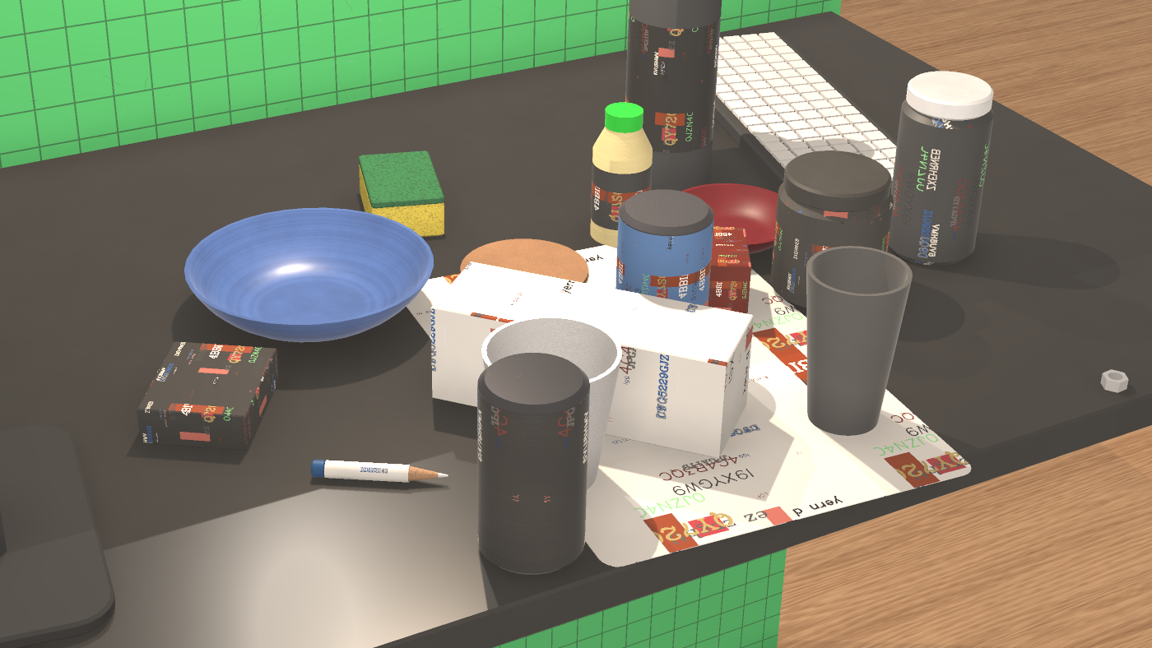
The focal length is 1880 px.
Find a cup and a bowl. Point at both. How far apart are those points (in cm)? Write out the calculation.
Cup: pixel (852, 334), depth ≈ 122.7 cm
Bowl: pixel (309, 272), depth ≈ 144.6 cm
Gap across the image ≈ 38.9 cm
Depth gap = 144.6 − 122.7 = 21.9 cm
Distance = √(gap across the image² + depth gap²) = √(38.9² + 21.9²) = 44.6 cm
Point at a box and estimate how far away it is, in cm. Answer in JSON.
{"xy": [657, 338], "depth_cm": 123.8}
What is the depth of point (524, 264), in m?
1.47
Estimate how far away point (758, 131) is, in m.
1.67
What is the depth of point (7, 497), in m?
1.17
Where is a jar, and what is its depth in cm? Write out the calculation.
Location: (940, 167)
Edges: (925, 263), (953, 71)
Span in pixels = √((953 − 925)² + (263 − 71)²) = 194 px
True span ≈ 15.2 cm
Distance = focal length × true span ÷ span in pixels = 1880 × 15.2 ÷ 194 = 147.3 cm
